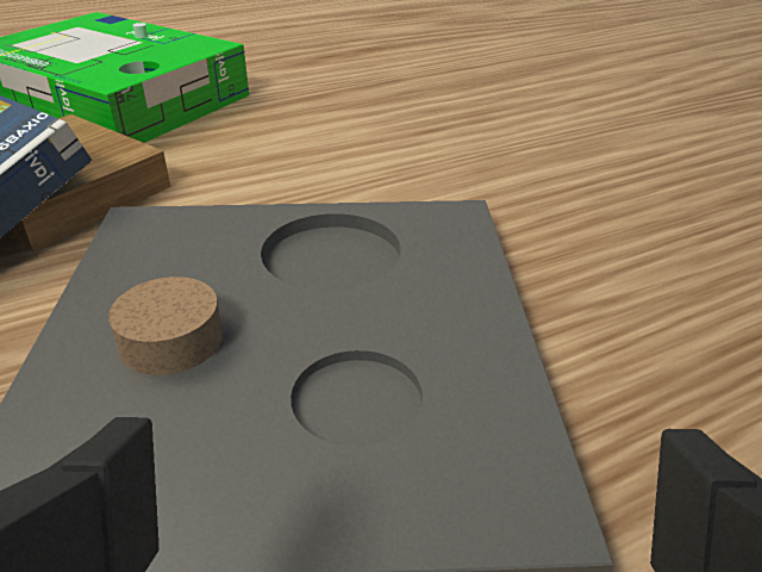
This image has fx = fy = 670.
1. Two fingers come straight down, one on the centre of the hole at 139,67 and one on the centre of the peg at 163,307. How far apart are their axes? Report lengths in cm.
22
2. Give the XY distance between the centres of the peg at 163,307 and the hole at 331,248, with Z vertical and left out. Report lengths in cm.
7
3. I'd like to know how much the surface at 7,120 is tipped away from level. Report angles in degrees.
19
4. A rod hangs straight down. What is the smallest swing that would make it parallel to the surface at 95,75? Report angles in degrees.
90
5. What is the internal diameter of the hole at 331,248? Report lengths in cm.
5
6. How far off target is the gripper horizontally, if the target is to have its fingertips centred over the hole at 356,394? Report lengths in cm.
7
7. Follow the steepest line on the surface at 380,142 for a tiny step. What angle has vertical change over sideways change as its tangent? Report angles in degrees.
0
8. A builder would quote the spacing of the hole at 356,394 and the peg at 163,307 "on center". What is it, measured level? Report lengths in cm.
7
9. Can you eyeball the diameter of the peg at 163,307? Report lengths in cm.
3
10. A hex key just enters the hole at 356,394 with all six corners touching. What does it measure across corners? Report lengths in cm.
4
